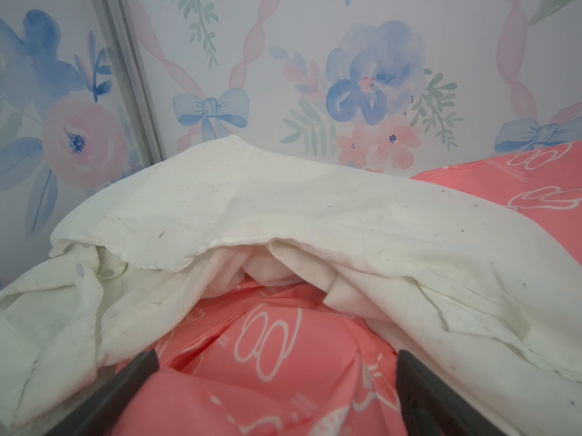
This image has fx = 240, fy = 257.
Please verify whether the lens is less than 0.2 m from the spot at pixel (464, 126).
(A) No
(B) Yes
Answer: (A) No
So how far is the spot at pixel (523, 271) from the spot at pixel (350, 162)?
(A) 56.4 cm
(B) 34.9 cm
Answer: (B) 34.9 cm
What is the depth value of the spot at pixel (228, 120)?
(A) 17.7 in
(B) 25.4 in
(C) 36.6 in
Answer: (A) 17.7 in
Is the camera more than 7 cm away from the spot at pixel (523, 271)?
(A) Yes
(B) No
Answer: (A) Yes
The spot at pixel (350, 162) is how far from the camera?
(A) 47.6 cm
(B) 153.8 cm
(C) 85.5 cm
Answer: (A) 47.6 cm
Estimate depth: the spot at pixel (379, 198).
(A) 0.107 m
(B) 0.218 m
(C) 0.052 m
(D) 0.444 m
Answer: (B) 0.218 m
